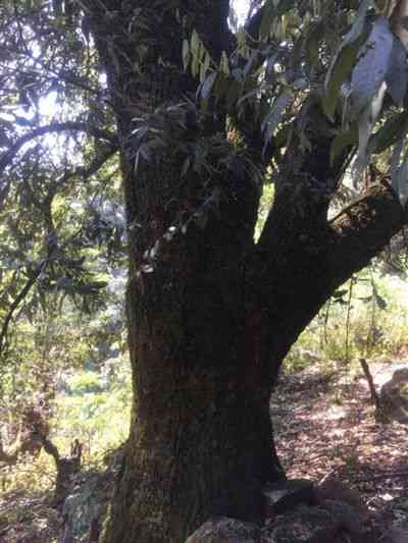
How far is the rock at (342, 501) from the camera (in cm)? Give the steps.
Endpoints: (315, 484), (367, 517)
Real size: about 32.5 cm
Apparent size = sqrt((367 - 315)^2 + (517 - 484)^2) = 62 px
Focal length: about 550 px
Depth = focal length * real size / apparent size = 550 * 32.5 / 62 = 288.3 cm
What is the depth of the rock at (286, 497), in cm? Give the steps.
Endpoints: (264, 502), (314, 486)
Real size: about 24.5 cm
Apparent size = sqrt((314 - 264)^2 + (502 - 486)^2) = 52 px
Depth = focal length * real size / apparent size = 550 * 24.5 / 52 = 259.1 cm
